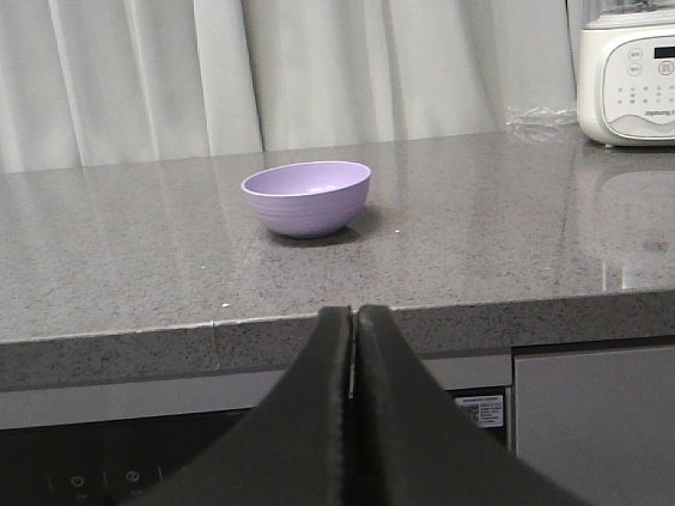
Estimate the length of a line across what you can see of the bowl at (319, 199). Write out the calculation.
Physical span: about 11.5 cm
Edge pixels: (247, 199), (365, 199)
Span in the image = 365 - 247 = 118 px
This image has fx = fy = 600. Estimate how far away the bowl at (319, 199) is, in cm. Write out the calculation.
Distance from the camera = focal length * physical span / span in the image = 600 * 11.5 / 118 = 58.5 cm
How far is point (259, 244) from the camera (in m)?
0.598
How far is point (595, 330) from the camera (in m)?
0.446
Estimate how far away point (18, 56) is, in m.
1.013
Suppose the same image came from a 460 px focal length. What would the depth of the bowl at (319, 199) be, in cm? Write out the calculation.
Distance from the camera = focal length * physical span / span in the image = 460 * 11.5 / 118 = 44.8 cm
